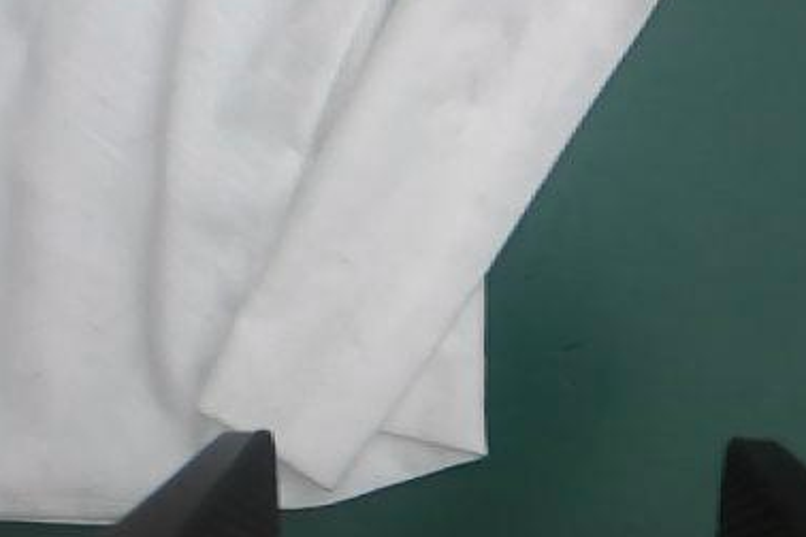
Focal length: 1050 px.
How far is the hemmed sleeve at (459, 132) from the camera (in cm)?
29.8
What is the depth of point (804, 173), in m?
0.301
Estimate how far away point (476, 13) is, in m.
0.300
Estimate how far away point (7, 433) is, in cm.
29.5
